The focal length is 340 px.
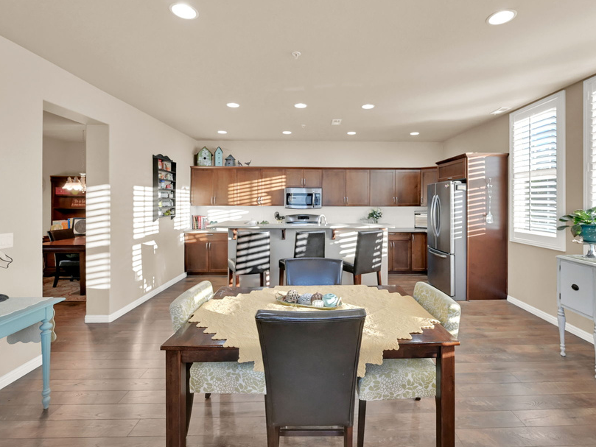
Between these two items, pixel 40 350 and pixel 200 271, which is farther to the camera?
pixel 200 271

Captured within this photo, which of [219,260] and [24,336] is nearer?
[24,336]

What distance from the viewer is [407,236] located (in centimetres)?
649

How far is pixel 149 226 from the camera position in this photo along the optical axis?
16.4ft

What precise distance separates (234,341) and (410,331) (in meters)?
0.86

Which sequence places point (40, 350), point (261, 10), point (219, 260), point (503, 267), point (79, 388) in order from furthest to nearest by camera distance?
point (219, 260) > point (503, 267) > point (40, 350) > point (79, 388) > point (261, 10)

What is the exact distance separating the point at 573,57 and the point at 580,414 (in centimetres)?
273

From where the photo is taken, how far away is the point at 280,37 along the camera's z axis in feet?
8.29

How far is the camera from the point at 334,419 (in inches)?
60.4

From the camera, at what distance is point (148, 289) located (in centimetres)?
506

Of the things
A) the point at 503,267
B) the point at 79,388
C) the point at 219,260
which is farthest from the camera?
the point at 219,260

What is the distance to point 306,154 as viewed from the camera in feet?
22.7

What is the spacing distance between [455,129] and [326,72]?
3439 mm

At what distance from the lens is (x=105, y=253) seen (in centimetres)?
405

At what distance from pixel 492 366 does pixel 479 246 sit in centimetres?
225

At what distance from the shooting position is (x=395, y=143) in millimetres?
6868

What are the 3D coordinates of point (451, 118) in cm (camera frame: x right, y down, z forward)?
(225, -154, 484)

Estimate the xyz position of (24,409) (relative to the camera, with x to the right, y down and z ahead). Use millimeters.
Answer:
(-1806, 1233, 2452)

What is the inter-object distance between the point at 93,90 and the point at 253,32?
221 cm

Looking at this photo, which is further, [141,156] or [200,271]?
[200,271]

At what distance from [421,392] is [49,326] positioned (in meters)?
2.42

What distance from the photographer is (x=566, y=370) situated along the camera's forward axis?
2700 millimetres

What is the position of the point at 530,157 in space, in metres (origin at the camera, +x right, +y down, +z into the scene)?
(2.89, -0.81, 4.07)
